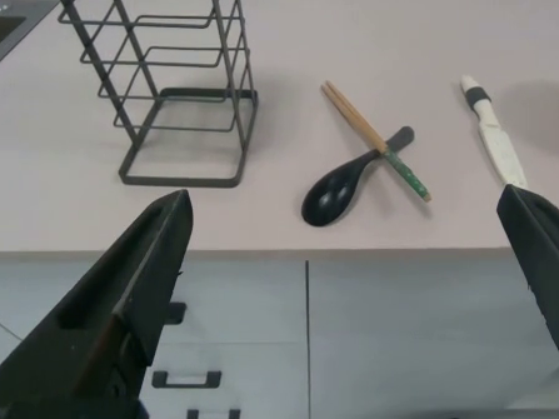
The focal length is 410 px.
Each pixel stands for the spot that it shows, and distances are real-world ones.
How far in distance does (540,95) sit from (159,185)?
47.7cm

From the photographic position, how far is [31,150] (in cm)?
45.8

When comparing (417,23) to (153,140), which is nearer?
(153,140)

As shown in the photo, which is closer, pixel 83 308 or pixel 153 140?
pixel 83 308

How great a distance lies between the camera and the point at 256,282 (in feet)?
1.377

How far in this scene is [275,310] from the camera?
47.0 centimetres

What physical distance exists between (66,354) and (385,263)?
34.0 centimetres

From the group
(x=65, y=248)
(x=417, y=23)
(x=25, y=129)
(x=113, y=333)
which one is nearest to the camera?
(x=113, y=333)

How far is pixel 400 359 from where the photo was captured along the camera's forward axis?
0.588 meters

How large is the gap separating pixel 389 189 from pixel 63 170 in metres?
0.326

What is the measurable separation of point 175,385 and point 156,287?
610 mm

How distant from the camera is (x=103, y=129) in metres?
0.475

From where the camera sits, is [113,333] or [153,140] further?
[153,140]

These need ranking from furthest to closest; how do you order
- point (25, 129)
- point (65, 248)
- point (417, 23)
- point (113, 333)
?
point (417, 23) > point (25, 129) > point (65, 248) > point (113, 333)

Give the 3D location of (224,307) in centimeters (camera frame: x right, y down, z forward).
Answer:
(-6.2, 11.0, 46.7)

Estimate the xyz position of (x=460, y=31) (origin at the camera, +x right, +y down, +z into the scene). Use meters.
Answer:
(0.284, -0.279, 0.627)

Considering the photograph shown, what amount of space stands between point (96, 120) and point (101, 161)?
2.96 inches

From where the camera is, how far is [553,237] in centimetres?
9.7

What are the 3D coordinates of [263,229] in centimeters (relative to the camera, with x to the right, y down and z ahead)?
(-1.4, 1.8, 36.4)

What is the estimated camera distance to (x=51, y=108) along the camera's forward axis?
509mm

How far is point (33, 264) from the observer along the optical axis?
1.328 ft

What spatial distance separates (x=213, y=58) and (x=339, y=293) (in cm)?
36.1

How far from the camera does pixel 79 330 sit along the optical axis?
7.8 cm
